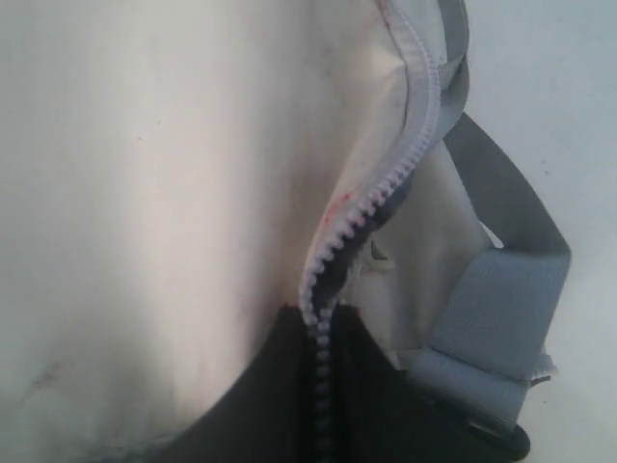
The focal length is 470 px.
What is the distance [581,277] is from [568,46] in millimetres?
149

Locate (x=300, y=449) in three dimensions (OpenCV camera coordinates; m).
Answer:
(-0.001, 0.032, 0.065)

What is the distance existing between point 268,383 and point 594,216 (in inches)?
11.51

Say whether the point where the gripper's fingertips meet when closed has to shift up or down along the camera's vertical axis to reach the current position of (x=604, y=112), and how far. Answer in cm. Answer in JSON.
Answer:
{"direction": "up", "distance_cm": 9.5}

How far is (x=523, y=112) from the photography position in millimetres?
305

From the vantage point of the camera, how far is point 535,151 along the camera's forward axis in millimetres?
304

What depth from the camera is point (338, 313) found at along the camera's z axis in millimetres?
109

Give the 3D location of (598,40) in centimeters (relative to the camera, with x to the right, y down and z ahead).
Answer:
(19.1, -11.1, 31.4)

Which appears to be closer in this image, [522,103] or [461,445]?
[461,445]

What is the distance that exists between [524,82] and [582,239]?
0.348 ft

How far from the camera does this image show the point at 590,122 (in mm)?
309

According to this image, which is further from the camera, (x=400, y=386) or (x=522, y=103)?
(x=522, y=103)

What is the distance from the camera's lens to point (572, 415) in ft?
0.928

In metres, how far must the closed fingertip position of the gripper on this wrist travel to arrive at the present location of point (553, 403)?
0.233

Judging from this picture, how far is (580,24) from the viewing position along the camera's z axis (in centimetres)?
31.4

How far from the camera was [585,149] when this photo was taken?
1.008 feet

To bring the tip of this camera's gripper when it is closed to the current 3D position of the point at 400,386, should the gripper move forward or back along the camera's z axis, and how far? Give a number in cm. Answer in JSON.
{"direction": "back", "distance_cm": 3.9}

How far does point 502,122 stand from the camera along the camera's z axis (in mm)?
303

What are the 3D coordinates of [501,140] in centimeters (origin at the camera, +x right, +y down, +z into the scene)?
(12.3, -4.4, 30.3)

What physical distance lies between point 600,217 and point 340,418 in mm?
293

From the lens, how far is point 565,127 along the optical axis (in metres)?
0.307

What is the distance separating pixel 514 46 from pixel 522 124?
0.051 metres

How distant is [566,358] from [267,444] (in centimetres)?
28.3

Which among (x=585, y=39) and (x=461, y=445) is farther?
(x=585, y=39)

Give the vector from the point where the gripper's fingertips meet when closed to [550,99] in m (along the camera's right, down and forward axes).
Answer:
(0.155, -0.103, 0.188)
